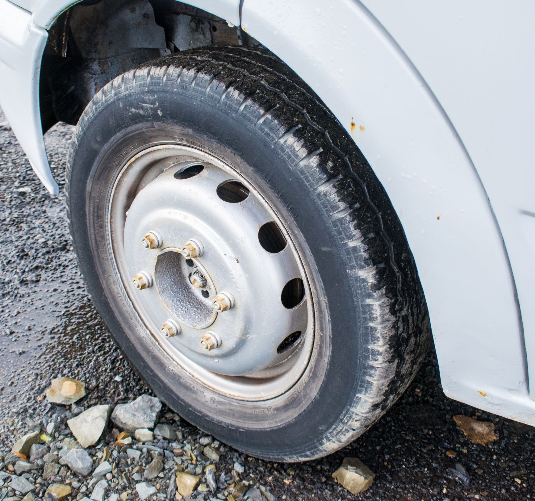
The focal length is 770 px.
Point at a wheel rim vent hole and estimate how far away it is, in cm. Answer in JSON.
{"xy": [232, 191], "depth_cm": 115.8}
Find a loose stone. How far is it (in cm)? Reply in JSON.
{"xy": [137, 413], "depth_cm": 133.7}
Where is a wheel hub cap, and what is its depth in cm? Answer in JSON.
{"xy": [223, 270], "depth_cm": 111.7}
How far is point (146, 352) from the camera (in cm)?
135.3
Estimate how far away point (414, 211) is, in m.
0.915
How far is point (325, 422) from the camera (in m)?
1.110
